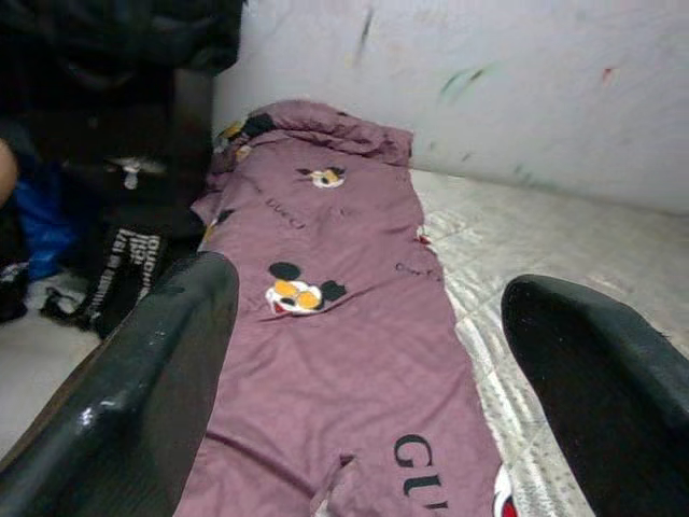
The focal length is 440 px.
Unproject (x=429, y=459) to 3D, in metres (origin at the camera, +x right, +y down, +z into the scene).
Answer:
(0.092, 0.229, 0.487)

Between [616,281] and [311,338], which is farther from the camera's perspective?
[616,281]

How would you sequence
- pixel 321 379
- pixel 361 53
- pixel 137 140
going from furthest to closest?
1. pixel 361 53
2. pixel 137 140
3. pixel 321 379

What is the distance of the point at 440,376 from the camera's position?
59.9 centimetres

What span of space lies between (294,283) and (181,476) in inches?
26.37

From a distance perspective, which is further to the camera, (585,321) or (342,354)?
(342,354)

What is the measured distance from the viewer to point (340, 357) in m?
0.608

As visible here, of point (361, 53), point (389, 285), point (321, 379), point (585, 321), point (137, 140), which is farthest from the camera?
point (361, 53)

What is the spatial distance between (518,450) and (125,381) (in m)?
0.598

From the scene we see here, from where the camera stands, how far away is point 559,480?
523 mm

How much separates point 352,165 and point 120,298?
68.0 cm

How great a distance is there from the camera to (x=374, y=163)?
1.252 meters

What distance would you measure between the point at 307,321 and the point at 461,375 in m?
0.237

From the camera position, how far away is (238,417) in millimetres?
490

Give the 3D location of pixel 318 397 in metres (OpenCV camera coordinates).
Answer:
(-0.035, 0.176, 0.538)

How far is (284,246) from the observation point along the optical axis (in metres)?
0.831

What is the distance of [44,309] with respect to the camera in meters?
1.104

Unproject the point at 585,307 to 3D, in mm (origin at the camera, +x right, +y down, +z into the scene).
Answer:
(41, 9, 75)

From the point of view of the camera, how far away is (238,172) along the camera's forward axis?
1115mm

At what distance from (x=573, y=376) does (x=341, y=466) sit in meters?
0.367

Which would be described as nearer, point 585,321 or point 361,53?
point 585,321

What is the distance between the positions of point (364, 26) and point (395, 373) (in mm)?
1022

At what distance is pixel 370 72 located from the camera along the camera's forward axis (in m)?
1.286
